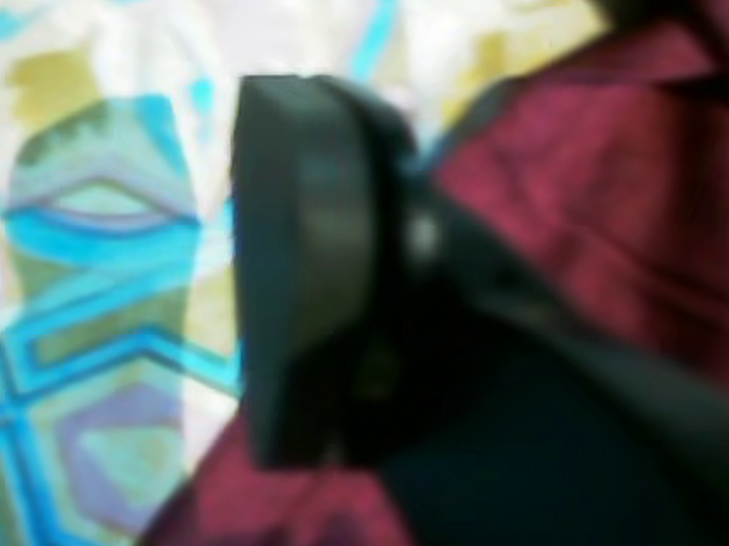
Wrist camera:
Q1. Estimate the camera's range to the surface at (571, 156).
A1. 0.170 m

Q2. How much distance separates the camera from the surface at (414, 94)?
A2. 0.155 m

Q3. how far the surface at (437, 24) from the surface at (571, 156)
A3. 0.033 m

Q4. Distance from the surface at (313, 41) to the surface at (135, 490)?
A4. 0.074 m

